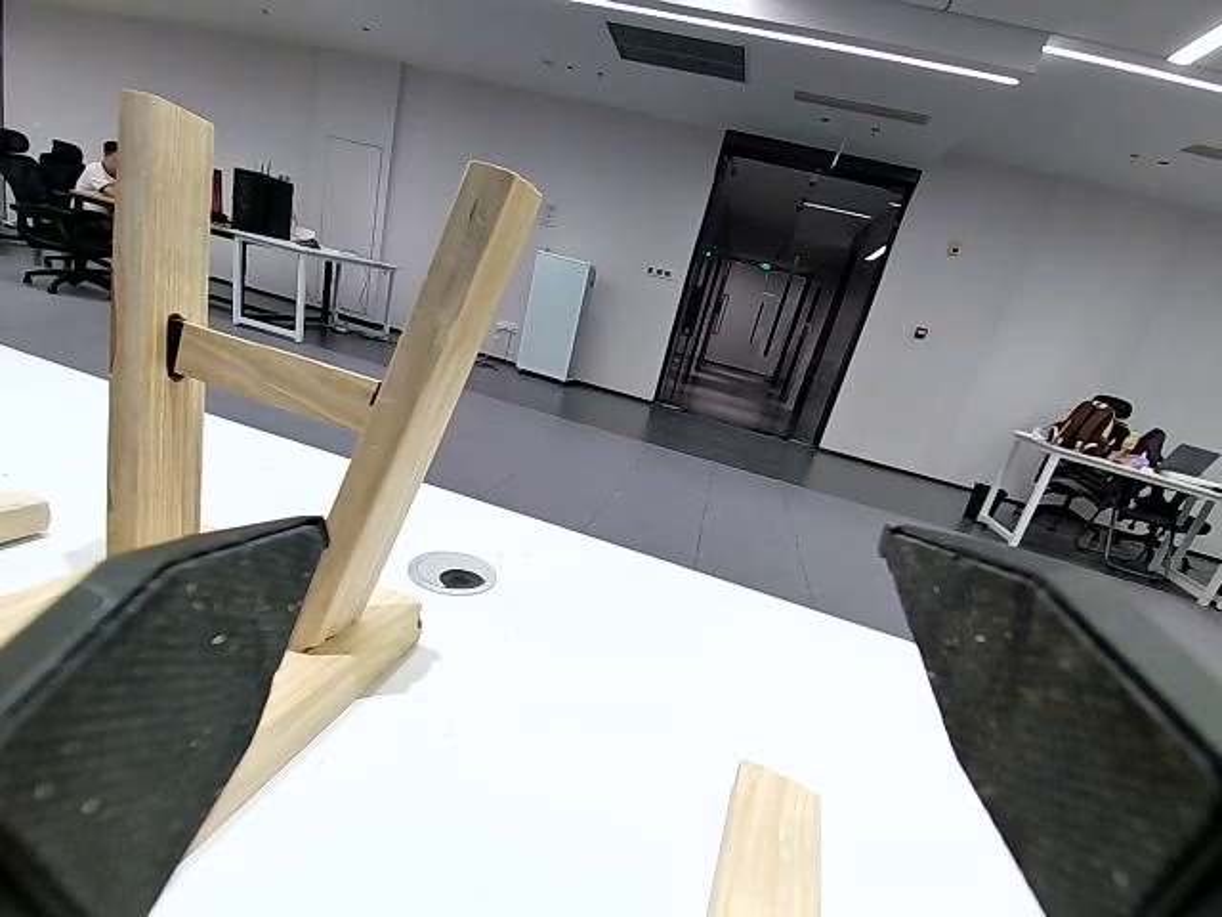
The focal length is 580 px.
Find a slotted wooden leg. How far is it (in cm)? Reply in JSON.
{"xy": [493, 211], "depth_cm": 21.7}
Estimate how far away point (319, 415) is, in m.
0.25
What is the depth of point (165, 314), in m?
0.27
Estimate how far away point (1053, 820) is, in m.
0.06
